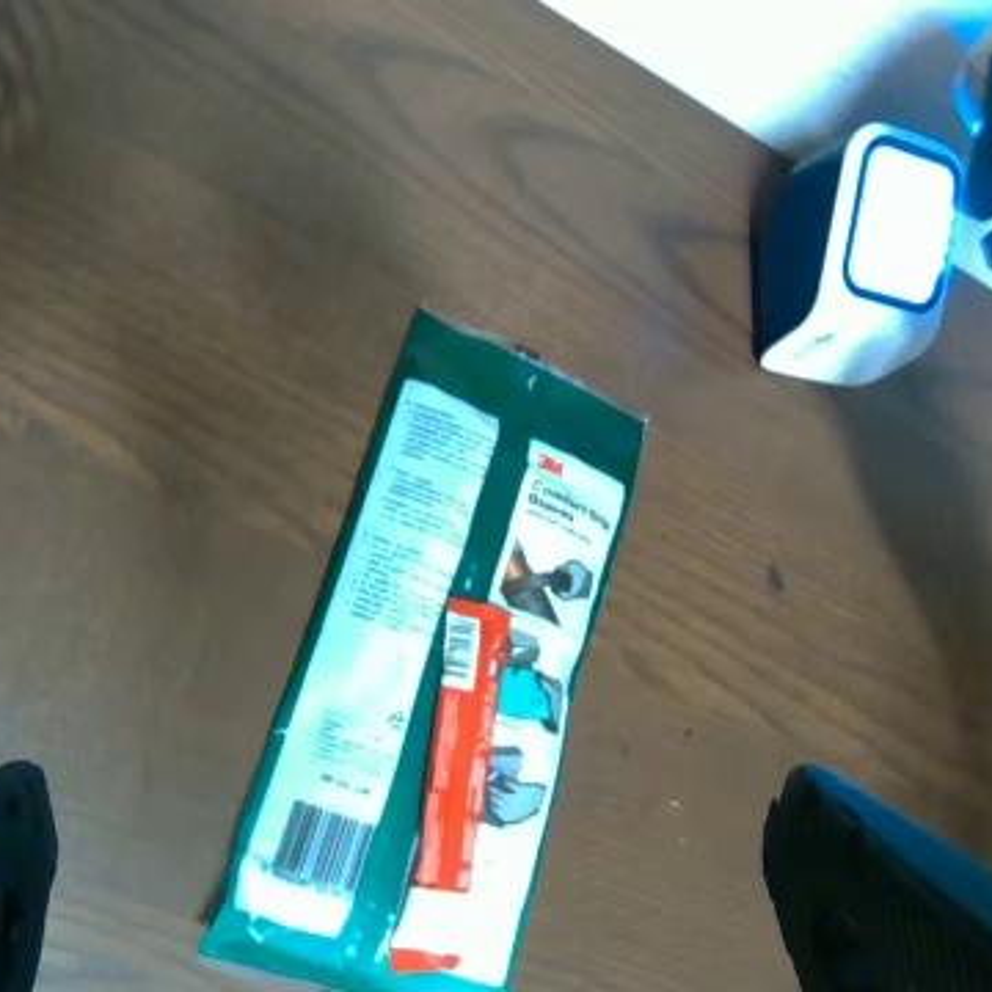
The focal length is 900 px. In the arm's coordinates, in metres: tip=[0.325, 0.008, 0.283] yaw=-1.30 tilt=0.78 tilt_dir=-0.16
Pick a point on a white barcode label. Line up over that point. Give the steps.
White barcode label: at (326, 839)
Spot straight below the gripper: (119, 738)
Offset right in the picture ~ 0.084 m
Offset up in the picture ~ -0.039 m
Picture right, in the arm's axes = (cos(yaw), sin(yaw)) = (cos(-1.30), sin(-1.30)) = (0.267, -0.964)
Picture up, in the arm's axes = (-sin(yaw), cos(yaw)) = (0.964, 0.267)
Move = offset right * picture right + offset up * picture up = 0.084 * (0.267, -0.964) + (-0.039) * (0.964, 0.267) = (-0.015, -0.091) m
Goal = tip + move = (0.325, 0.008) + (-0.015, -0.091) = (0.310, -0.083) m
Distance to move = sqrt((-0.015)**2 + (-0.091)**2) = 0.092 m
Lined up before moving (within 0.02 m)? 0.092 >= 0.02, so no
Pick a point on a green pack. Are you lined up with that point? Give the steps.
Green pack: at (502, 456)
Spot straight below the gripper: (119, 738)
Offset right in the picture ~ 0.166 m
Offset up in the picture ~ 0.134 m
Picture right, in the arm's axes = (cos(yaw), sin(yaw)) = (cos(-1.30), sin(-1.30)) = (0.267, -0.964)
Picture up, in the arm's axes = (-sin(yaw), cos(yaw)) = (0.964, 0.267)
Move = offset right * picture right + offset up * picture up = 0.166 * (0.267, -0.964) + 0.134 * (0.964, 0.267) = (0.173, -0.124) m
Goal = tip + move = (0.325, 0.008) + (0.173, -0.124) = (0.498, -0.116) m
Distance to move = sqrt(0.173**2 + (-0.124)**2) = 0.213 m
Lined up (within 0.02 m)? 0.213 >= 0.02, so no
